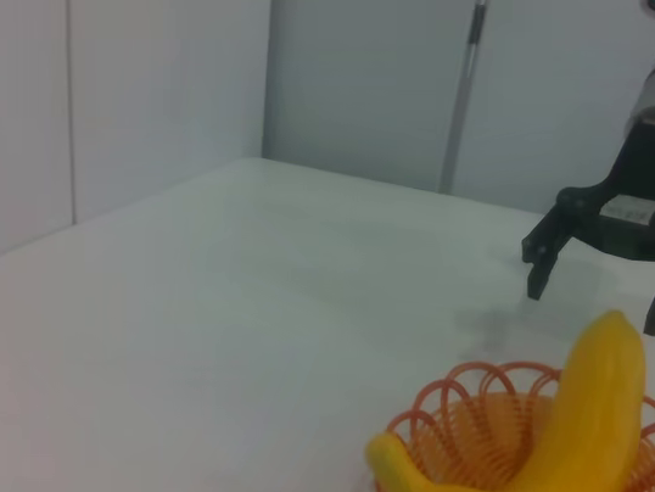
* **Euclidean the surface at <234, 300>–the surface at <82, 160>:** 19.7 cm.
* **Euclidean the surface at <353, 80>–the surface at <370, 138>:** 6.8 cm.
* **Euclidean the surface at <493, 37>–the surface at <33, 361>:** 57.9 cm.
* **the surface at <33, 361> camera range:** 42.8 cm.
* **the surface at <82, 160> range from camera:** 61.6 cm.
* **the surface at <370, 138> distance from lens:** 87.4 cm.
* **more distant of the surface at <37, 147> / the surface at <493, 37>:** The surface at <493, 37>.
